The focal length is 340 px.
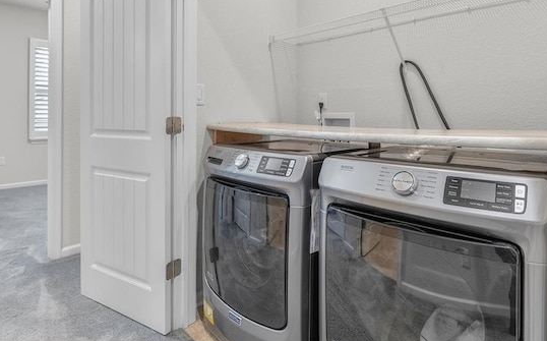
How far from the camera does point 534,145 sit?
82cm

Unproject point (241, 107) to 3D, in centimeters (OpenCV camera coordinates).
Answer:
(-19, -39, 213)

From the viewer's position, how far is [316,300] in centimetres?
130

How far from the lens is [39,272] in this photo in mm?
2447

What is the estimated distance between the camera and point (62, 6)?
2.54 metres

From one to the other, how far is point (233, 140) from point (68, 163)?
1.48 m

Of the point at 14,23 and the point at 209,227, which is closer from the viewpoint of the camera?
the point at 209,227

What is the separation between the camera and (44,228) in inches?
134

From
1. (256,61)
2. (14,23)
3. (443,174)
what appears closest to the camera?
(443,174)

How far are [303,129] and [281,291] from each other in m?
0.66

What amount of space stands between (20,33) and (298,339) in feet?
19.5

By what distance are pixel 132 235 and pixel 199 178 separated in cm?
46

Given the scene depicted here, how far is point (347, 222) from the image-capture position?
111 centimetres

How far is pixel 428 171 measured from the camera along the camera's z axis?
3.06ft

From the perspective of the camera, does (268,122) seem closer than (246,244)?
No

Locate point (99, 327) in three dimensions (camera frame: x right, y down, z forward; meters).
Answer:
(-0.88, 0.79, 1.80)

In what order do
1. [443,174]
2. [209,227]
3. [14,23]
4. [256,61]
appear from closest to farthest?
1. [443,174]
2. [209,227]
3. [256,61]
4. [14,23]

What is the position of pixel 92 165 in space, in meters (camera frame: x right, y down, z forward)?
(-1.04, -0.03, 2.04)

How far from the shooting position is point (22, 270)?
8.11 feet

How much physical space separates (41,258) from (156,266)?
4.83 ft

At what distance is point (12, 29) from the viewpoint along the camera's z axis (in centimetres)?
504

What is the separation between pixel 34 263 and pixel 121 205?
4.04 ft
